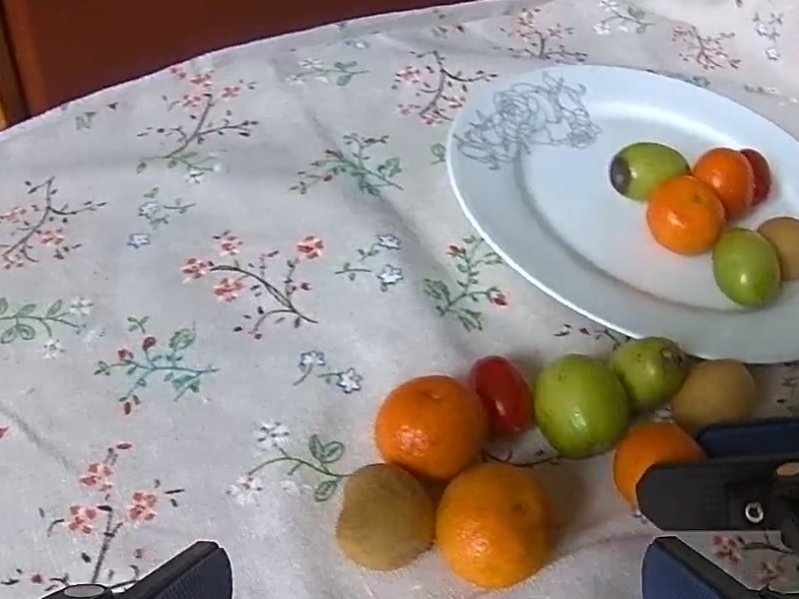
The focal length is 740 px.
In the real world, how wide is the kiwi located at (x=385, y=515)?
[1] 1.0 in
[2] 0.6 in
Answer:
1
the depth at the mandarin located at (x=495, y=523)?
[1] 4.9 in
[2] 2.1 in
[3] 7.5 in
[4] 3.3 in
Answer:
3
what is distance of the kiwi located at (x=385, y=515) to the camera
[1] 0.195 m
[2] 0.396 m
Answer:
1
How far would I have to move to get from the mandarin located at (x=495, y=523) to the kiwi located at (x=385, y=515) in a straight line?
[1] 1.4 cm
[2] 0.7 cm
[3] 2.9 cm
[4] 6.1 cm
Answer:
3
